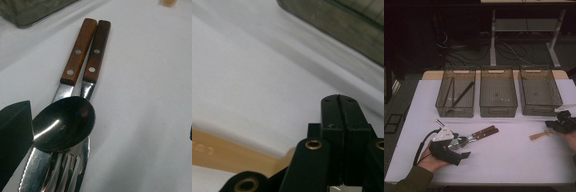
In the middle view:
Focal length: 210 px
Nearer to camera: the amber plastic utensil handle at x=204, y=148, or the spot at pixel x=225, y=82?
The amber plastic utensil handle at x=204, y=148.
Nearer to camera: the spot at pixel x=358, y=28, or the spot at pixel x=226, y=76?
The spot at pixel x=358, y=28.
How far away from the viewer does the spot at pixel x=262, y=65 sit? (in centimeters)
About 14.1 cm.
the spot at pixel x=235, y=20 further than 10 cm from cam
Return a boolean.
True
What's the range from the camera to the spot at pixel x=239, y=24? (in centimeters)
About 15.9 cm.
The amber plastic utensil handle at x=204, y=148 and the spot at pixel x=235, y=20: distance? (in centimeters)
About 9.7 cm.
